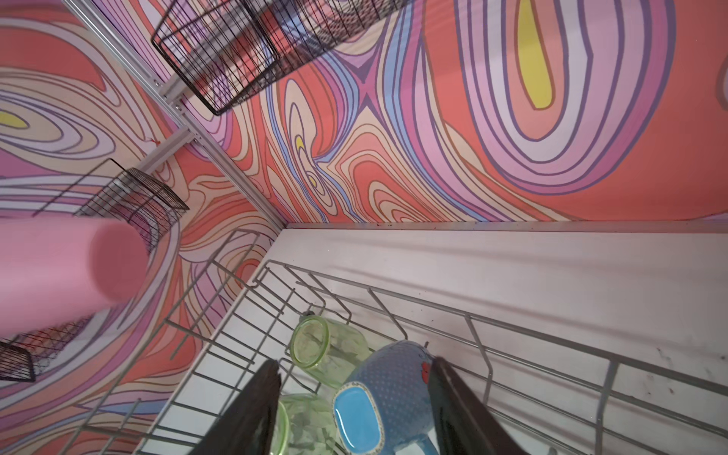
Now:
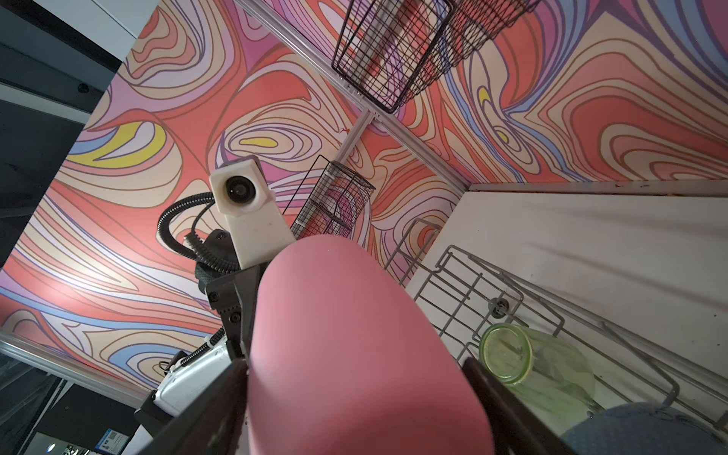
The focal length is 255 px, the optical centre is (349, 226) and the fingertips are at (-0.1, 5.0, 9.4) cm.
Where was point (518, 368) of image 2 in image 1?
[318, 353]
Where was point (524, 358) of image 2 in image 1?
[323, 343]
